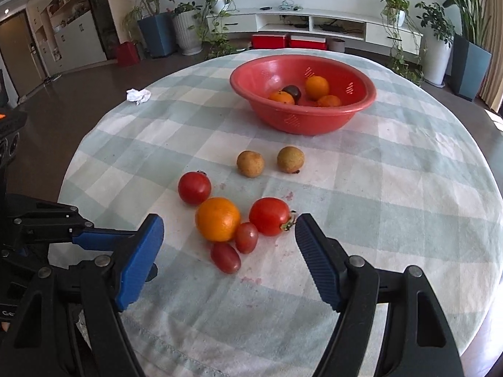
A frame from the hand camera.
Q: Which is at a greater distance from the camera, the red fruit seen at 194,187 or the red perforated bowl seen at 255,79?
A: the red perforated bowl
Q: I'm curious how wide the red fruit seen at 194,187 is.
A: approx. 3.2 cm
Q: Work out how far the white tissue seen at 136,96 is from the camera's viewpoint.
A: approx. 38.6 cm
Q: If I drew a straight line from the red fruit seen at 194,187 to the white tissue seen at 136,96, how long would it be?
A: approx. 27.8 cm
